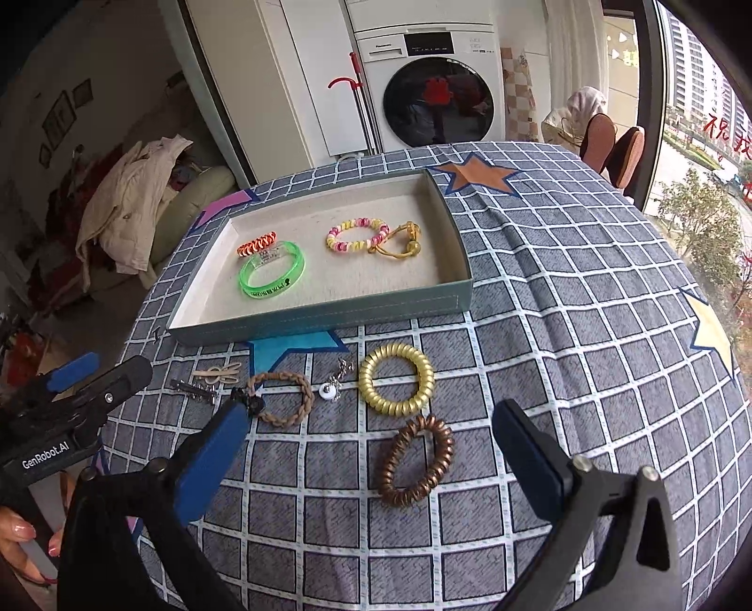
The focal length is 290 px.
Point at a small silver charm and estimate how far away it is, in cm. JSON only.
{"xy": [330, 389], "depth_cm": 20.2}
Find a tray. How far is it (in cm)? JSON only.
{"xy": [343, 289], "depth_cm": 26.5}
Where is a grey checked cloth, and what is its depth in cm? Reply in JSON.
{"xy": [581, 323], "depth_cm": 18.8}
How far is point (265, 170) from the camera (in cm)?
103.1
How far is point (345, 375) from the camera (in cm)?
21.4
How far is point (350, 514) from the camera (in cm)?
14.9
